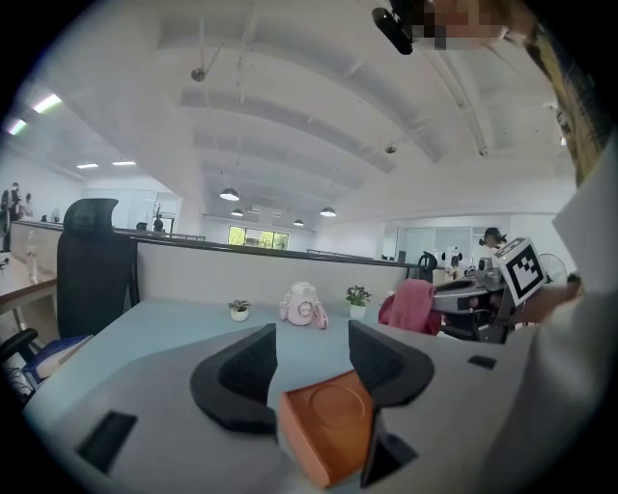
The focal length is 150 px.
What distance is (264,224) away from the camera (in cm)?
539.5

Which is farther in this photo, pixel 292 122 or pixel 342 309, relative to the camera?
pixel 292 122

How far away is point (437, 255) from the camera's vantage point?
361.1 cm

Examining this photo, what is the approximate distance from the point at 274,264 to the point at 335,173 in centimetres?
431.1

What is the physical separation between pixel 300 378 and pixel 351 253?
4.939m

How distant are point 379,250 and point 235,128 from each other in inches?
206.22

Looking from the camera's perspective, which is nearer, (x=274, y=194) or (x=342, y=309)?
(x=342, y=309)

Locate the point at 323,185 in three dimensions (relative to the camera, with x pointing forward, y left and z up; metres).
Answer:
(4.781, -0.449, 2.156)

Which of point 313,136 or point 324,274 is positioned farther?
point 313,136

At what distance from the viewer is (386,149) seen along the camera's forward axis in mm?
2054

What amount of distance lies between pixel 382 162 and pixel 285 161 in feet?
8.965

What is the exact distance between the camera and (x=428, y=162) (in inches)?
109.12

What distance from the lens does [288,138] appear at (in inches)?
119.61

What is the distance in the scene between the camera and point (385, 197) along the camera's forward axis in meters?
3.766

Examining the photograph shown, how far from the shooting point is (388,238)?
4.900 metres

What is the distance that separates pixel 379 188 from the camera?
156.16 inches

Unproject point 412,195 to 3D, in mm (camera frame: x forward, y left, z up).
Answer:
(3108, -2592, 1331)

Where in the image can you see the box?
(330, 433)
